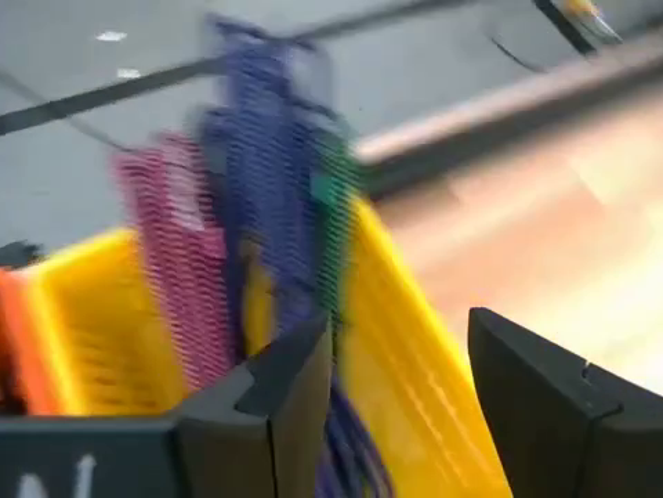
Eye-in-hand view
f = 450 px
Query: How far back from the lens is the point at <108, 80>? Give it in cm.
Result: 136.0 centimetres, roughly.
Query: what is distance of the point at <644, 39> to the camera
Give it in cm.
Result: The depth is 29.7 centimetres.
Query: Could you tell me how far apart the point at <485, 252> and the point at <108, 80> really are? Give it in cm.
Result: Looks like 143.3 centimetres.
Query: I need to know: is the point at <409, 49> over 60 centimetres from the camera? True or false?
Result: true
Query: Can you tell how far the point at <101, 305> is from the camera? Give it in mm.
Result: The camera is 172 millimetres from the point at <101, 305>.
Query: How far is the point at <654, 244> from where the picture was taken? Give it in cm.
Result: Close to 24.0 centimetres.
